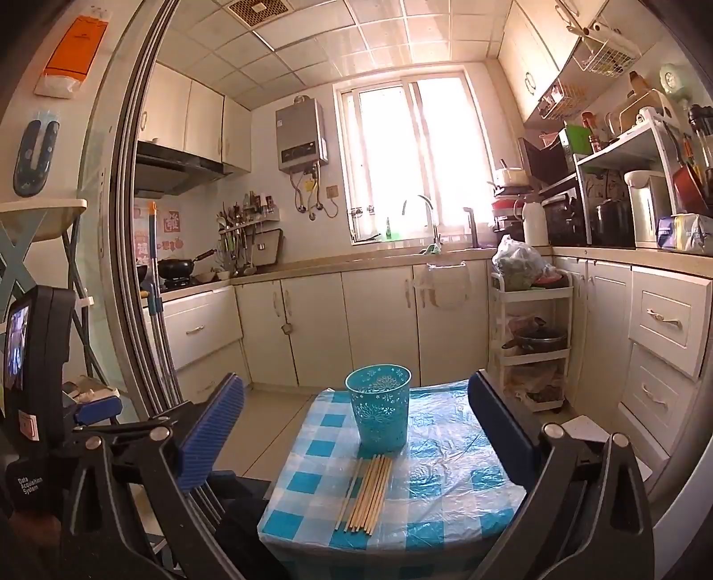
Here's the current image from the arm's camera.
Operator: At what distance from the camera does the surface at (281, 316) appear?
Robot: 1.48 m.
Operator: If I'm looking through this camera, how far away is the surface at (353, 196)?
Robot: 1.88 m.
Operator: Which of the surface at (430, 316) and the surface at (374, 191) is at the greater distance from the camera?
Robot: The surface at (374, 191).
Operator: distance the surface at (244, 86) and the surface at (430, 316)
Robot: 2.11 m.
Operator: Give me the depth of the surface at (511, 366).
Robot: 1.07 m.
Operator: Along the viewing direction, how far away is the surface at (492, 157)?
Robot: 1.52 m.
